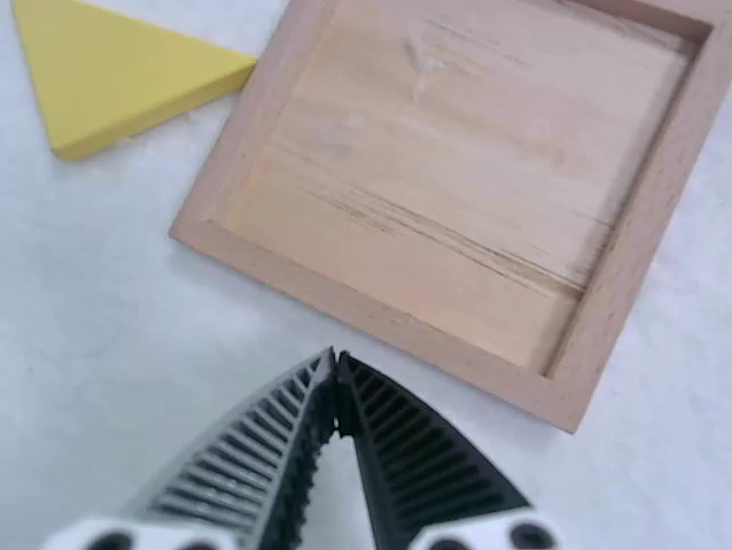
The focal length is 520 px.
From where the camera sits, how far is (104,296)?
0.473ft

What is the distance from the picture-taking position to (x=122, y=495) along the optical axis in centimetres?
14.0

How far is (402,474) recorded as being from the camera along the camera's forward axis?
95 mm

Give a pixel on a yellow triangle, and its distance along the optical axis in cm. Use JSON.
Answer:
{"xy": [108, 68], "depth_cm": 14.1}

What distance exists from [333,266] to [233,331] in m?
0.032

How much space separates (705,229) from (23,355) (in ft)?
0.602

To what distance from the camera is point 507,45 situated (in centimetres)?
13.6

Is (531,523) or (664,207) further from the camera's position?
(664,207)

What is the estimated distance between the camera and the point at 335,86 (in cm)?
14.0

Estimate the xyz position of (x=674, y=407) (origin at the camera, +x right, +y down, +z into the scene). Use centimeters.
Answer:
(7.4, 3.2, 12.8)

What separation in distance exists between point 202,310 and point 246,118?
54 millimetres

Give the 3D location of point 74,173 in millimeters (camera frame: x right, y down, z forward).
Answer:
(-84, -29, 148)

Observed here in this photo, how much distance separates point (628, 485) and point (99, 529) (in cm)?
11.5

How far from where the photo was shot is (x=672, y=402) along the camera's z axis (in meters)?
0.128

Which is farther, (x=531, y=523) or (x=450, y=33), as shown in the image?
(x=450, y=33)

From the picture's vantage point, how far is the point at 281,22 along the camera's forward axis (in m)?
0.143

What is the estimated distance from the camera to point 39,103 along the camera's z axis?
0.468 ft
